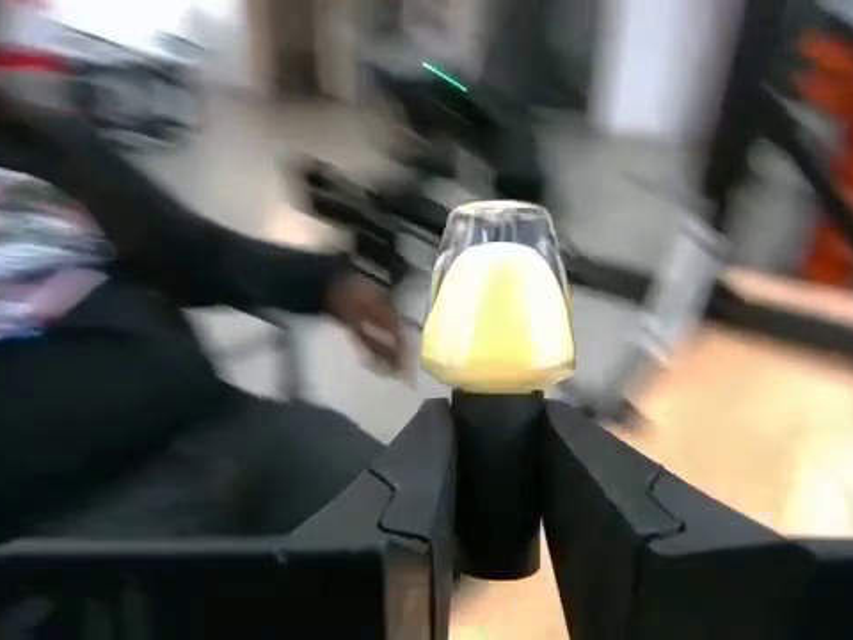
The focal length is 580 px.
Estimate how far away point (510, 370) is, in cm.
9.4
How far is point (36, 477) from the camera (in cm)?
48.7
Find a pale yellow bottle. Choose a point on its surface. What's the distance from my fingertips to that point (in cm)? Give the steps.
Where the fingertips would meet: pixel (492, 420), depth ≈ 10.9 cm
Pale yellow bottle: pixel (496, 349), depth ≈ 9.4 cm
Ahead = object depth - fingertip depth = 9.4 - 10.9 = -1.5 cm
Right of the fingertips ≈ -0.1 cm
Down from the fingertips ≈ -1.4 cm
Straight-line distance = √(ahead² + right² + down²) = √((-1.5)² + (-0.1)² + (-1.4)²) = 2.1 cm
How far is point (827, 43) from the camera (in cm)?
193.2
